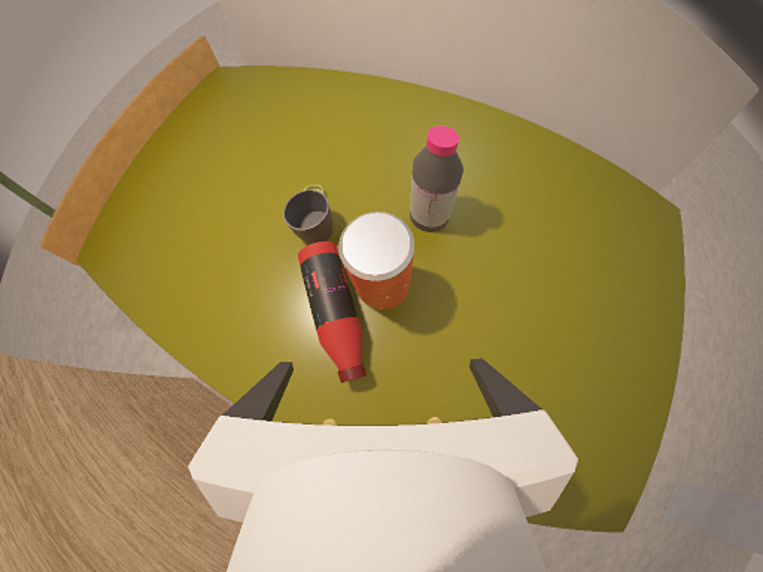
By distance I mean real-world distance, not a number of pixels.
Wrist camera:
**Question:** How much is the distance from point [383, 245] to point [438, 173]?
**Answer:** 3.8in

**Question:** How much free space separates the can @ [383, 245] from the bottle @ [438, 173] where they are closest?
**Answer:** 2.2in

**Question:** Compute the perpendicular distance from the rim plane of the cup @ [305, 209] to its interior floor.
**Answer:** 1.8in

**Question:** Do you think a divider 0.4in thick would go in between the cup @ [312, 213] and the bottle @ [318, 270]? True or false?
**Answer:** true

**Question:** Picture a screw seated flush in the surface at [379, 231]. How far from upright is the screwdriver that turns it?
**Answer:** 0 deg

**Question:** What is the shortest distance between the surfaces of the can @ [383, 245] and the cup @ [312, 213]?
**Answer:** 2.3in

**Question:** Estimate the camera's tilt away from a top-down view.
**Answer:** 17 deg

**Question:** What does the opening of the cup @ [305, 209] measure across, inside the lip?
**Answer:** 2.1in

